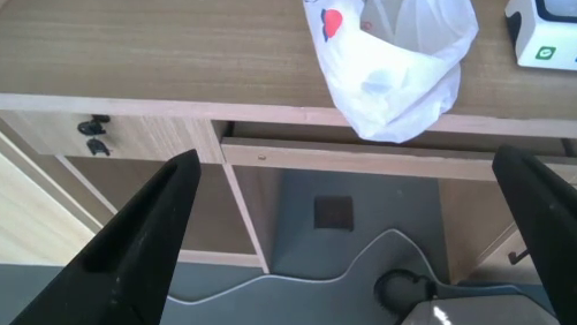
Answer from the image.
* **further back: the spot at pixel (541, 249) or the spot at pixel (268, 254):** The spot at pixel (268, 254)
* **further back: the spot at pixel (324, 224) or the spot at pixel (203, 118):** The spot at pixel (324, 224)
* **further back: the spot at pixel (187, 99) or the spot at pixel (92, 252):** The spot at pixel (187, 99)
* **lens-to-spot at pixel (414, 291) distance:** 96.8 centimeters
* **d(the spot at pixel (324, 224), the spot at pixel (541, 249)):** 100.8 centimeters
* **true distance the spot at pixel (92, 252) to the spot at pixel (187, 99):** 36.9 centimeters
